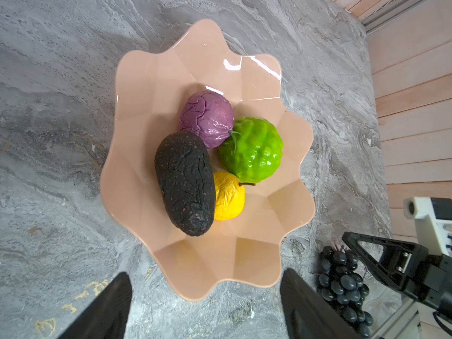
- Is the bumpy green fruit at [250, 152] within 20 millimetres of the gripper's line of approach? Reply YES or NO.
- NO
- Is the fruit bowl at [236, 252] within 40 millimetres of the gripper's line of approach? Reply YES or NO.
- NO
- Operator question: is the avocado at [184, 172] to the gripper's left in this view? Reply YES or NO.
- YES
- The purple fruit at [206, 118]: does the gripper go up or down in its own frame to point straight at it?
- Up
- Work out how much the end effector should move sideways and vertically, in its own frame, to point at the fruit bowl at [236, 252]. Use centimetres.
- Right 3.6 centimetres / down 9.3 centimetres
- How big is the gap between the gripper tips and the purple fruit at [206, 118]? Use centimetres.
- Roughly 14.3 centimetres
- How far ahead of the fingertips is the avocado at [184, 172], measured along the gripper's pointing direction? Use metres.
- Roughly 0.091 metres
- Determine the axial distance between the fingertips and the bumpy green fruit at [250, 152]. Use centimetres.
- Roughly 13.1 centimetres
